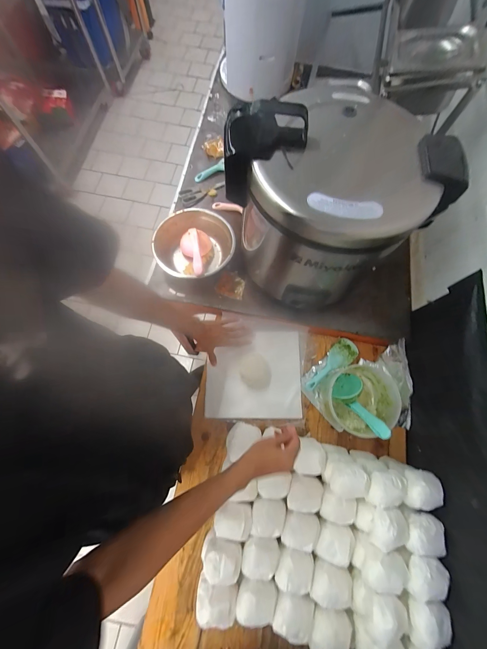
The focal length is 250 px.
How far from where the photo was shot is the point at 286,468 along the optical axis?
0.49 metres

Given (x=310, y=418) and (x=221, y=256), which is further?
(x=221, y=256)

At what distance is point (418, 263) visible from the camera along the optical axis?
76.6cm

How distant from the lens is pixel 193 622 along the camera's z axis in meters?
0.57

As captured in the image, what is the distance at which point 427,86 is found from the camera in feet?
1.69

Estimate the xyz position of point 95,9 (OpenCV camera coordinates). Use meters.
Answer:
(-0.911, -1.947, 1.555)

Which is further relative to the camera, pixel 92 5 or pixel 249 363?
pixel 92 5

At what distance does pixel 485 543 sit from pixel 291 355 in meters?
0.51

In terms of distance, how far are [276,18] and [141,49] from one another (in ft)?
6.25

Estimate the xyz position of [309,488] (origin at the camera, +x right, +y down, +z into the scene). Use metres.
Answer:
(0.155, 0.384, 0.591)

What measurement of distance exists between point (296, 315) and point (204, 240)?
1.182ft

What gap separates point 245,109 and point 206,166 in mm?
523

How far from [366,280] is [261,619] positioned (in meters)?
0.84

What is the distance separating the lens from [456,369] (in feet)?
2.03

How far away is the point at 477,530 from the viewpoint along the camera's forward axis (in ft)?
1.53

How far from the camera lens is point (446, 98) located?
534 millimetres

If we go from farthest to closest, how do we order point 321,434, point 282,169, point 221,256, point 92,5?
point 92,5
point 221,256
point 321,434
point 282,169

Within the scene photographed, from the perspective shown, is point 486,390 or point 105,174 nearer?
point 486,390

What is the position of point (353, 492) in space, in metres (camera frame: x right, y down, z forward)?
(0.243, 0.373, 0.557)

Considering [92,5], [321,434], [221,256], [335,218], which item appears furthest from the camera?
[92,5]

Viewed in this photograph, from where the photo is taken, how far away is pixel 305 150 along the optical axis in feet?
1.55

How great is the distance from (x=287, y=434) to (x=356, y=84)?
87.4 cm

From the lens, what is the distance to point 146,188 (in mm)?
1833
